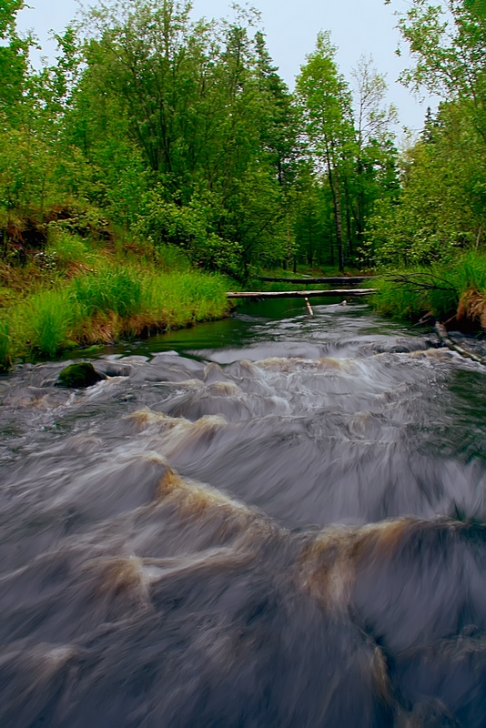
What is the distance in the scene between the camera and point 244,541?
2758 mm

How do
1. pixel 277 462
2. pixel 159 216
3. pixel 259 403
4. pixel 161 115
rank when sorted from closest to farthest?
pixel 277 462 < pixel 259 403 < pixel 159 216 < pixel 161 115

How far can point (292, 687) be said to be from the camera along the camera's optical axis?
1833 mm

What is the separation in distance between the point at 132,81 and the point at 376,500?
18466 mm

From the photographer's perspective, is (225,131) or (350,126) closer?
(225,131)

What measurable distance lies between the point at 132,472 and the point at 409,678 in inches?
91.7

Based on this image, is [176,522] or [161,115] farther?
[161,115]

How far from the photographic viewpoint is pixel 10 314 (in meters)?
7.81

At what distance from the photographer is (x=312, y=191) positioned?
33.3 m

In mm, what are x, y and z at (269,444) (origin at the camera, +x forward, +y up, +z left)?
(4227, -705, -235)

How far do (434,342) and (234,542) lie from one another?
642 cm

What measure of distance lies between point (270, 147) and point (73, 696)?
3020 centimetres

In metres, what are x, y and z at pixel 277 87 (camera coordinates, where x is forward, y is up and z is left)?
(30.88, 17.66, -2.18)

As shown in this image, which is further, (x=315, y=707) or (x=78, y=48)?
(x=78, y=48)

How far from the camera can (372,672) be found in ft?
6.10

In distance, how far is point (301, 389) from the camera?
6023 mm

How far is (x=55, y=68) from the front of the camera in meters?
16.6

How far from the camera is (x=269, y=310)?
1552 centimetres

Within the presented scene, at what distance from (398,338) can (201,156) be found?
495 inches

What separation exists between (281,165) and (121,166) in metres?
18.4

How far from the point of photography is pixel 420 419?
4574 millimetres

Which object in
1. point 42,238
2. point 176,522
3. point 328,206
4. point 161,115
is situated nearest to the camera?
point 176,522

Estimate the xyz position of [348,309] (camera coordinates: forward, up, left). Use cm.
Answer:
(1442, 162, -314)
